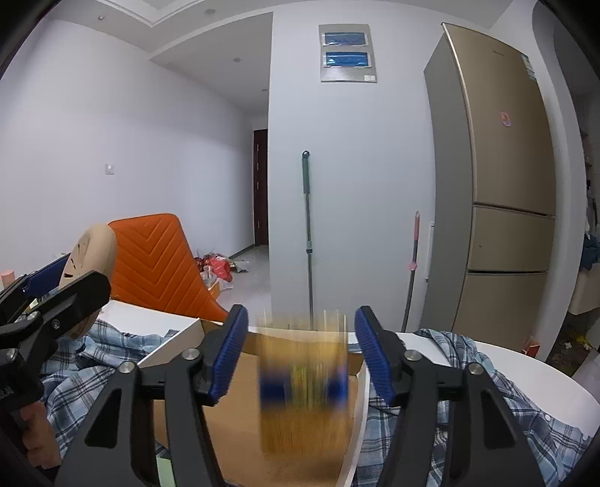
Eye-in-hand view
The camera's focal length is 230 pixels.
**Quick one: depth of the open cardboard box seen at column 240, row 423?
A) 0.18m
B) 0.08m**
A) 0.18m

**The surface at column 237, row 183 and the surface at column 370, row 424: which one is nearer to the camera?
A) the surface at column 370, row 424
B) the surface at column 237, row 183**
A) the surface at column 370, row 424

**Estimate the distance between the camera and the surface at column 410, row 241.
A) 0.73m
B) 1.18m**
B) 1.18m

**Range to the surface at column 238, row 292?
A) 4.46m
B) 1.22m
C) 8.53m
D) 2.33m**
D) 2.33m

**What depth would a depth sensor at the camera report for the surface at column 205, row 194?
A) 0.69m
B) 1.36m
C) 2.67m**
C) 2.67m

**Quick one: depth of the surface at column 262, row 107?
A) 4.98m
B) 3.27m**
B) 3.27m

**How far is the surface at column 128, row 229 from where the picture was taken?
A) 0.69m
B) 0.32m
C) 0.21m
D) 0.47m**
A) 0.69m

